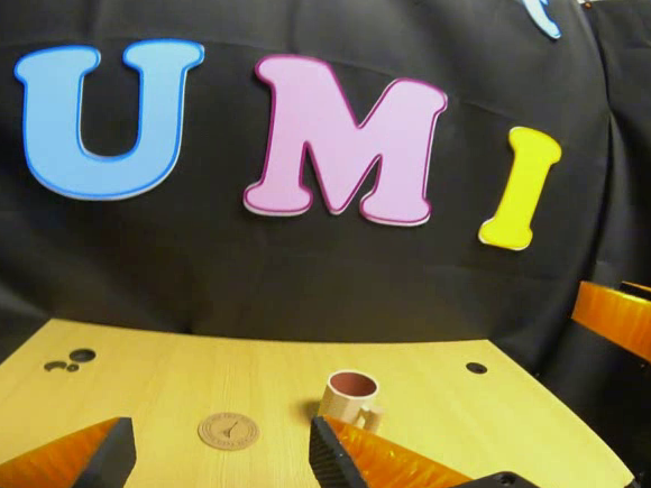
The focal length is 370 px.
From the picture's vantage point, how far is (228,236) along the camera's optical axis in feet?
2.043

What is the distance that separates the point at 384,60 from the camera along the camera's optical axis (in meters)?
0.584

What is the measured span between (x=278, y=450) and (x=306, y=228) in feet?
1.392

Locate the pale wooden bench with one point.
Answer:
(520, 424)

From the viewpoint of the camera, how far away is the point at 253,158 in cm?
58.4

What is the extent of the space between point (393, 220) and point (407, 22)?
451 millimetres

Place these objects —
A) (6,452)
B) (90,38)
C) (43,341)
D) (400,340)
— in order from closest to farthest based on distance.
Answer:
1. (6,452)
2. (90,38)
3. (43,341)
4. (400,340)

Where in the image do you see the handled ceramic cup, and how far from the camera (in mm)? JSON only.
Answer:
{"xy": [351, 398], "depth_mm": 455}

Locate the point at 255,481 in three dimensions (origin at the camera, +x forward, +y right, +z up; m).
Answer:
(0.351, -0.065, -0.335)

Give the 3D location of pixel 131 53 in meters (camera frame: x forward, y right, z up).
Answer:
(0.460, -0.292, 0.376)

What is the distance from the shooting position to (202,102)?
52.9cm

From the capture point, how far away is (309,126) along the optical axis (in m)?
0.590

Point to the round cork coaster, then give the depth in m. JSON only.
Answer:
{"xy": [228, 431], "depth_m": 0.436}

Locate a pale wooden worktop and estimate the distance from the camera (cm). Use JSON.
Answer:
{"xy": [183, 368], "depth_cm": 56.4}

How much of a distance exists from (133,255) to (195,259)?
120 mm

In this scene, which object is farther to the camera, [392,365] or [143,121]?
[392,365]

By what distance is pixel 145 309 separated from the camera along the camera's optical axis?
2.088 ft

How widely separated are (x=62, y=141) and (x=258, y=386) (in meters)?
0.595

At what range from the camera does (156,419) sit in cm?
42.0

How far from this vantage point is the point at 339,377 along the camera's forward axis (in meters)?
0.504

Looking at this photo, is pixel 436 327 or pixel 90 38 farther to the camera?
pixel 436 327
